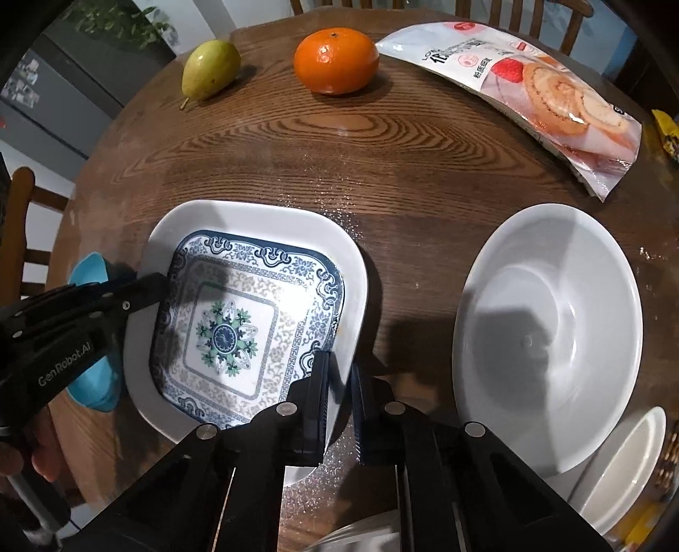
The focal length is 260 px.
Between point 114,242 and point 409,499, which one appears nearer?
point 409,499

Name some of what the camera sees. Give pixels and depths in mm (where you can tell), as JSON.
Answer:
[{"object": "blue-patterned plate", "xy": [251, 323], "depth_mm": 140}, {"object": "white square dish", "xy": [263, 217], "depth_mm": 136}, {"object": "pear", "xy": [210, 68]}, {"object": "table", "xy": [382, 170], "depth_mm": 144}, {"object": "white bowl", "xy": [548, 331], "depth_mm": 109}]

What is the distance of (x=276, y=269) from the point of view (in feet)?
0.466

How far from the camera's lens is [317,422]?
0.076 metres

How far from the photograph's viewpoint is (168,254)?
0.499 feet

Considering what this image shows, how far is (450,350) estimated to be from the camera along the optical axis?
123 millimetres

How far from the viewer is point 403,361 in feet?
0.414

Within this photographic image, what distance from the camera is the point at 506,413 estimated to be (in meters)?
0.108

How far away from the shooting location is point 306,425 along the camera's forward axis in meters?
0.075

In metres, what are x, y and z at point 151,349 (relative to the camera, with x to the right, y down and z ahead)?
(-0.133, 0.042, 0.149)

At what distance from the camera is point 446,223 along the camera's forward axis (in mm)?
133

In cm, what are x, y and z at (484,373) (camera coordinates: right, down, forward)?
(7.7, 4.3, 11.6)

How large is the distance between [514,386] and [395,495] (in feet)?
0.299

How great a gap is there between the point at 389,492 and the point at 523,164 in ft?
0.739

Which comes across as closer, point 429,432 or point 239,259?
point 429,432

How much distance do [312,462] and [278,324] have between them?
0.271 ft

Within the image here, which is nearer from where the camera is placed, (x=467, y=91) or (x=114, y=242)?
(x=467, y=91)

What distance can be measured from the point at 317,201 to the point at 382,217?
0.039m
